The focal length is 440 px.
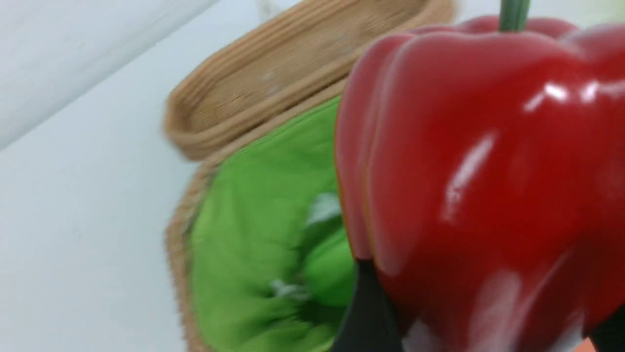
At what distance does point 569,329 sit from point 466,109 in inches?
2.22

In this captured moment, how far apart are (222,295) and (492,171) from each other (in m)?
0.23

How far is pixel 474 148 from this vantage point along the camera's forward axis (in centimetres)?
7.4

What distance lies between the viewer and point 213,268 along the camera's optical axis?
0.910ft

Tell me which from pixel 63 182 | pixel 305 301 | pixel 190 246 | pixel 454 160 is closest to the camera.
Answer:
pixel 454 160

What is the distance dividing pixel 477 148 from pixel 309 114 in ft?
0.74

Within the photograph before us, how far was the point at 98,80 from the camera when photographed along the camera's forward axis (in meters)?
0.60

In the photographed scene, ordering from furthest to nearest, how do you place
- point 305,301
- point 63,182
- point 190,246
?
point 63,182 → point 305,301 → point 190,246

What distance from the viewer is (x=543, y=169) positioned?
73 millimetres

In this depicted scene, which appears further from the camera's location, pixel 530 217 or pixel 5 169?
pixel 5 169

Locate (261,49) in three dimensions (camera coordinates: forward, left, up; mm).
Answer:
(441, 54, 132)

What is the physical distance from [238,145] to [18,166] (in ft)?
1.37

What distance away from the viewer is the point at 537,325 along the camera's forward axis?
0.09 meters

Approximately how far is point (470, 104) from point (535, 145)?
0.47 inches

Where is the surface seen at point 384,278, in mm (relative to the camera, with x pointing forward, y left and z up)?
(94, -15, -21)

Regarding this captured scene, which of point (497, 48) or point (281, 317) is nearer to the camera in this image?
point (497, 48)

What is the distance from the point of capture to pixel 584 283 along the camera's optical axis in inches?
3.39

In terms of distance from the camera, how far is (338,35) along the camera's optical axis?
430mm

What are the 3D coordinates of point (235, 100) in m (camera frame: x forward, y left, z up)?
(0.425, 0.077, 0.078)

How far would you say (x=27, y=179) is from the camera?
0.55 meters

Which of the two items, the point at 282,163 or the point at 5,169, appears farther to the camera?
the point at 5,169

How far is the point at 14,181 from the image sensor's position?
55.2cm

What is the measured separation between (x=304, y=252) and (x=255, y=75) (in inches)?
7.62
